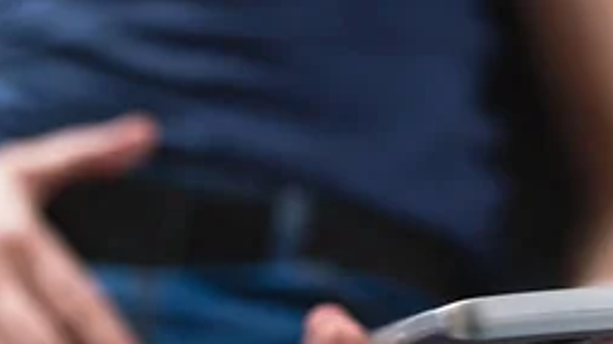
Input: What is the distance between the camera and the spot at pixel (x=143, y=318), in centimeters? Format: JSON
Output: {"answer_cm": 82.2}
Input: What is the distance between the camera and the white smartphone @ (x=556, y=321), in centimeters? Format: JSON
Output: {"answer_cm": 55.9}
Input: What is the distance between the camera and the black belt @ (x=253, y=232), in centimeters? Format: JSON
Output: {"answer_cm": 82.4}
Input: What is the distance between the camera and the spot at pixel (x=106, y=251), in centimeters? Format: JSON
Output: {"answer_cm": 84.7}
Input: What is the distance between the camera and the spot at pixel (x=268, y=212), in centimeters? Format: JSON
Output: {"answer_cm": 82.6}
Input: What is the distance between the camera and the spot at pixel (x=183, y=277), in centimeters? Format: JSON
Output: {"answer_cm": 82.5}
